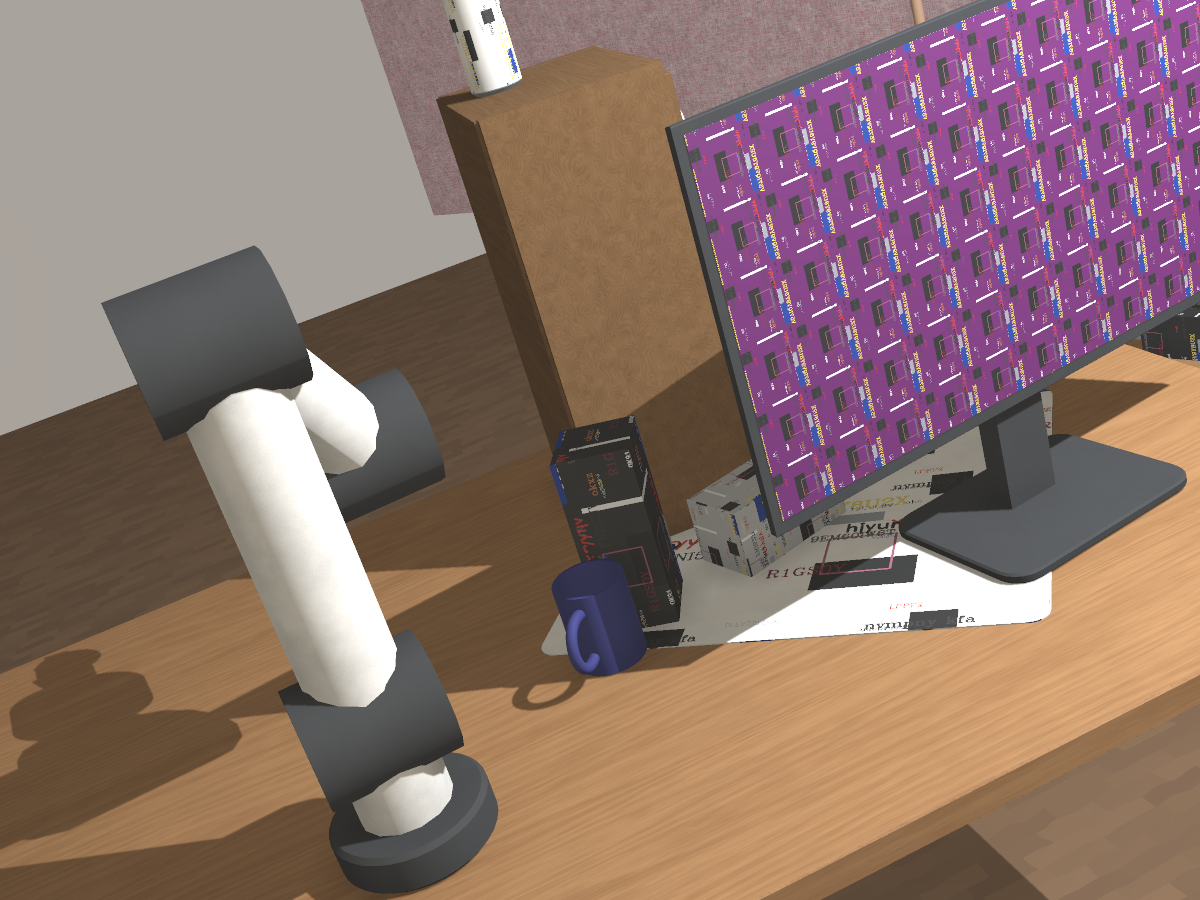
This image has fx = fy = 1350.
Query: What distance separates the box located at (619, 512) from the monitor located at (954, 261), in centimeters? Say it as you would aloud.
Result: thirty-six centimetres
Query: What's the distance from my viewpoint to the box located at (619, 512), in centimeters? Say it as you would aloud.
Result: one hundred twenty centimetres
Query: How far apart, point to point, are the mug located at (599, 618) and pixel (420, 826), in centimeters? Say it as you would aloud.
Result: twenty-five centimetres
Query: How far back from the lens is the monitor located at (954, 261), in centimeters? Say it as you would aloud.
Result: one hundred twelve centimetres
Query: Between pixel (197, 468) and the mug located at (599, 618), what's closest to the camera?
Result: the mug located at (599, 618)
